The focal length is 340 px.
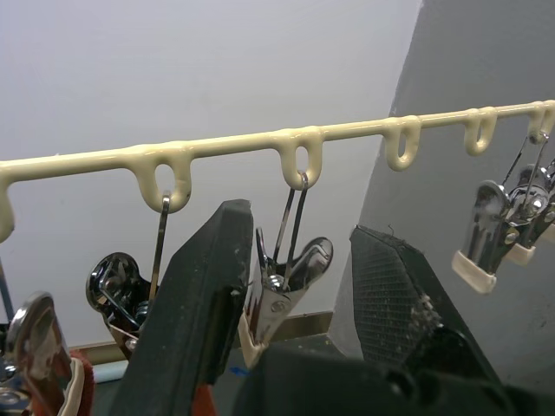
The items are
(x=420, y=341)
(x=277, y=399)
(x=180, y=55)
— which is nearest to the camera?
(x=277, y=399)

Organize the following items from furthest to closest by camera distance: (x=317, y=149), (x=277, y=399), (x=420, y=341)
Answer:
(x=317, y=149), (x=420, y=341), (x=277, y=399)

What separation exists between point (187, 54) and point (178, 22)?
0.172ft

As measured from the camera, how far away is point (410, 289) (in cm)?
7.1

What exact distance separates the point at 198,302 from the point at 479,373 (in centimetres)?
5.1

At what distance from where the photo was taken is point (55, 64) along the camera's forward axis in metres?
0.569

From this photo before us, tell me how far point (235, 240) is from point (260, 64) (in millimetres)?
673

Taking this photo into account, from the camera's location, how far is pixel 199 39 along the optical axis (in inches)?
24.71

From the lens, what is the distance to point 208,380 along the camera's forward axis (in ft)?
0.205

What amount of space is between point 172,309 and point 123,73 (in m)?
0.656

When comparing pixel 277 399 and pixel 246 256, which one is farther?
pixel 246 256

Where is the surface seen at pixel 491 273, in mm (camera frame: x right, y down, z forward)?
(123, 37, 194)

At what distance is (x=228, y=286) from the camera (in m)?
0.065

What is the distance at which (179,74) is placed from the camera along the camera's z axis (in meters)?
0.641

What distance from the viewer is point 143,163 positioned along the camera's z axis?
3.25 inches

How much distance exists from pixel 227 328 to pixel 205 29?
0.667 meters

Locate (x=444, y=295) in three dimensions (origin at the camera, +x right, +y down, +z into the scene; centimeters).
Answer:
(3.4, 1.8, 6.9)

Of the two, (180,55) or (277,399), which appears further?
(180,55)

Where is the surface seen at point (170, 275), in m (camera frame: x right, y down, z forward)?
(-0.021, 0.013, 0.069)

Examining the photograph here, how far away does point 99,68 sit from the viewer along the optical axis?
0.594 m

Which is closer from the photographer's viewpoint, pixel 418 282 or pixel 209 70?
pixel 418 282

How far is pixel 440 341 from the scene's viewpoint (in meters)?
0.063

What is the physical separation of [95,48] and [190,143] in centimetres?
61.9
